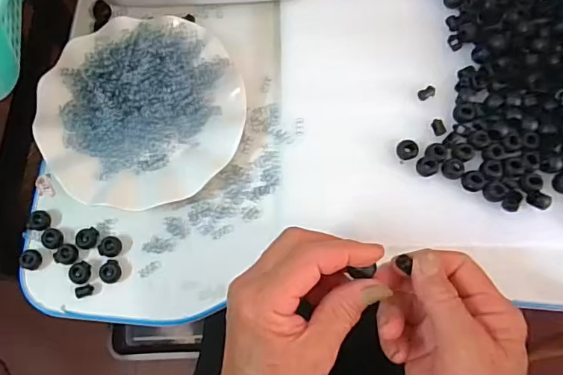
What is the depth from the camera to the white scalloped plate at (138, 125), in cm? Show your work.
Edge pixels: (35, 113), (246, 113)
Actual span across the view ≈ 19.0 cm
Span in pixels = 246 − 35 = 211 px
Focal length ≈ 480 px
Depth = focal length × actual span / span in pixels = 480 × 19.0 / 211 = 43.2 cm
